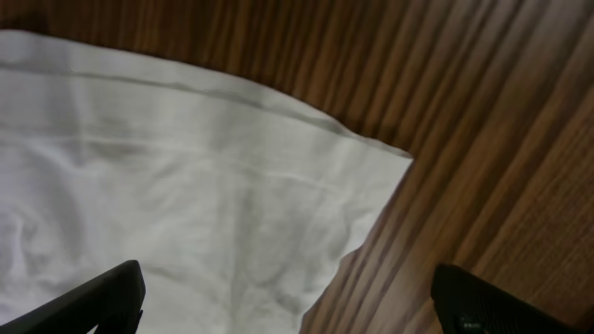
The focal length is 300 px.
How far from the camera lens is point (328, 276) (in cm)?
15.8

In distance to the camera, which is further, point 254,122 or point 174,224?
point 174,224

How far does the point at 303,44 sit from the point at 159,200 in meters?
0.096

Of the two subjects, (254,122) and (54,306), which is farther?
(254,122)

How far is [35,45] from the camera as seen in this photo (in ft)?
0.379

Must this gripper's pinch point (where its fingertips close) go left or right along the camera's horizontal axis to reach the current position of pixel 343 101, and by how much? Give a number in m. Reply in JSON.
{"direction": "right", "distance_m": 0.020}

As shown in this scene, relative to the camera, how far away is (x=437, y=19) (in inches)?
4.36

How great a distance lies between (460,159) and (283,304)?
0.118m

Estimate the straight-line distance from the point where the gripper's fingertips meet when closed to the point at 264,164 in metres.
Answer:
0.054

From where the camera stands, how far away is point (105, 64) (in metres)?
0.118

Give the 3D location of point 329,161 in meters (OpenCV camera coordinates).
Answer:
(0.016, -0.002, 0.133)

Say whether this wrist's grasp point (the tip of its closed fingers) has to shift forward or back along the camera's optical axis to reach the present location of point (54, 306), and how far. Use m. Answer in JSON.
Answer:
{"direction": "back", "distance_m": 0.031}

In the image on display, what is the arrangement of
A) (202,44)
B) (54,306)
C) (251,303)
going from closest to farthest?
1. (54,306)
2. (202,44)
3. (251,303)

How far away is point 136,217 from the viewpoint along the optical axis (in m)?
0.145

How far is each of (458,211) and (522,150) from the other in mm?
38

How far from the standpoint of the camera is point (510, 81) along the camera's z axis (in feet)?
0.390

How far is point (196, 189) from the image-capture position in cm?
13.9

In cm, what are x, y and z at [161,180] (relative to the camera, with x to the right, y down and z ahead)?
(-6.1, 0.7, 13.8)

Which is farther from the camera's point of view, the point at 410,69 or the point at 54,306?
the point at 410,69

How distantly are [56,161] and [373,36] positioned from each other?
0.147 m

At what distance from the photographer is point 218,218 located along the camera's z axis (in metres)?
0.145

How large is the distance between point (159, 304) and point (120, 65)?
12.8 centimetres

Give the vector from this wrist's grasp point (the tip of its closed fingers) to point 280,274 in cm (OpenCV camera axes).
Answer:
(-0.7, 2.2, 6.3)

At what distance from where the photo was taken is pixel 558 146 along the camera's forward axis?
12.9 centimetres

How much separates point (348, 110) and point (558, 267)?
14.1cm

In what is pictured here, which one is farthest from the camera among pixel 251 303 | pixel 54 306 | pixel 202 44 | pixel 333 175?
pixel 251 303

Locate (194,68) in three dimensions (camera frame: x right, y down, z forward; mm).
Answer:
(-39, -39, 118)
